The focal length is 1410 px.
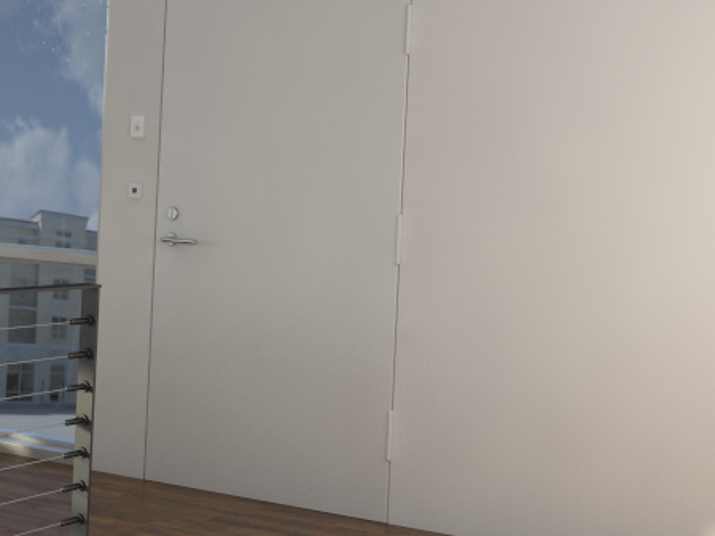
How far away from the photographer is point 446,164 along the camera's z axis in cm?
391

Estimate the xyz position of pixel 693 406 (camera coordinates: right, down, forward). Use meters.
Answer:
(0.85, 0.35, 3.55)

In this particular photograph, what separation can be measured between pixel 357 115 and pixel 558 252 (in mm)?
740

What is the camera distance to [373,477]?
13.4ft

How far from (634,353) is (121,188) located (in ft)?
5.88

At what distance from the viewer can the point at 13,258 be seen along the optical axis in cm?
493

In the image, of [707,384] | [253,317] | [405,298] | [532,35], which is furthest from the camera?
[253,317]

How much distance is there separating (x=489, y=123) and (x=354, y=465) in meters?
1.06

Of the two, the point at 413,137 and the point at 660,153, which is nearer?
the point at 660,153

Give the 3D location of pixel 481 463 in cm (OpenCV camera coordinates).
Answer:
(34, 53, 388)

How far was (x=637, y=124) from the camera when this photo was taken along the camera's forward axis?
360 cm

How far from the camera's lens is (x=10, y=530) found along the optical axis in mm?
3896

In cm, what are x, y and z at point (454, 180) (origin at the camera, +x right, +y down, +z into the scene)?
(27, -24, 390)

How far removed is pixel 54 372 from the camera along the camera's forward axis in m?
4.86

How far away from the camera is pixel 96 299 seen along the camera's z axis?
3.28 metres

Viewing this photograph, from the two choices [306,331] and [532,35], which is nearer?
[532,35]

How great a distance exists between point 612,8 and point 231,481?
183 cm

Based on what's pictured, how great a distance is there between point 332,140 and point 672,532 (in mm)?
1460

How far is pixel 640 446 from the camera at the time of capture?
11.9 feet

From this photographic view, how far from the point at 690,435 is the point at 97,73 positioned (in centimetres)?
229

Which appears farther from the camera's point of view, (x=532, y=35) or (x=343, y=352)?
(x=343, y=352)

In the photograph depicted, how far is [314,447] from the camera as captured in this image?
165 inches

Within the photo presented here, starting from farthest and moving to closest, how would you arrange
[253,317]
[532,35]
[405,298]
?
[253,317]
[405,298]
[532,35]
